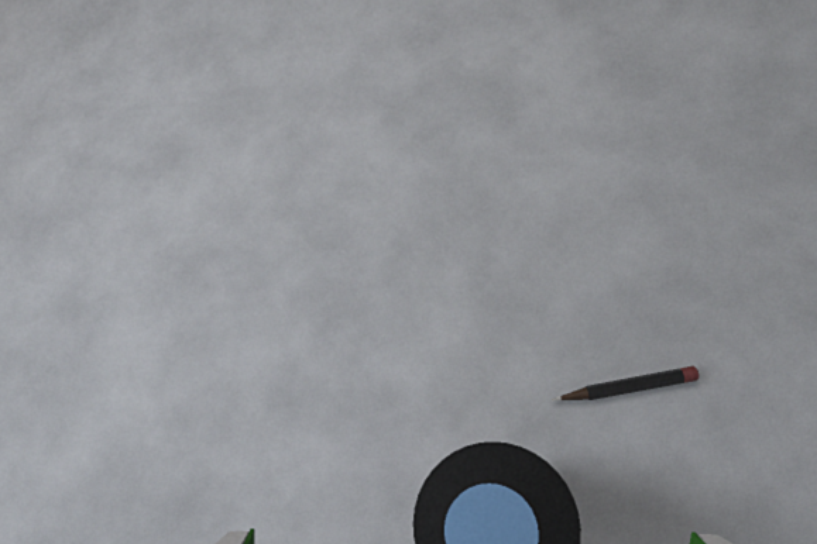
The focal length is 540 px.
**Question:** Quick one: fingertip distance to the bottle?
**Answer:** Something like 3.0 inches.

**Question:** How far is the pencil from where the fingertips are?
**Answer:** It's 9.8 inches.

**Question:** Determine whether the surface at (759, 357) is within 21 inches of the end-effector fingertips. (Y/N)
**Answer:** Y

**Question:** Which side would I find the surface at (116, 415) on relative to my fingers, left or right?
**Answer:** Going by the photo, left.

